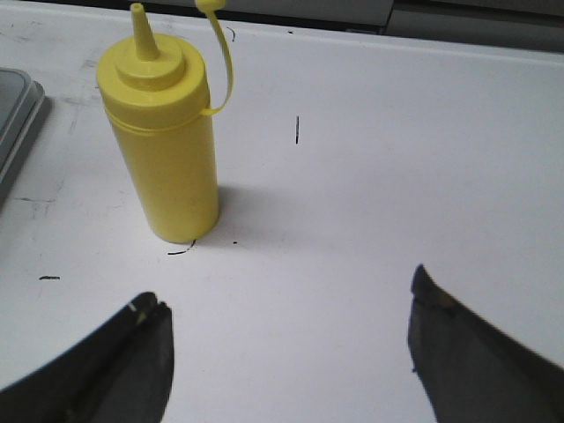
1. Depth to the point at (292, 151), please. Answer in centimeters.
That's 43.4 cm.
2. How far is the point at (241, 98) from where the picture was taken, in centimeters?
I'd estimate 46.8 cm.
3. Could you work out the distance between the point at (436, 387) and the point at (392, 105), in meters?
approx 0.418 m
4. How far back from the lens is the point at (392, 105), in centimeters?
Close to 47.9 cm.
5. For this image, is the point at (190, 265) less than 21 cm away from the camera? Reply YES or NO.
NO
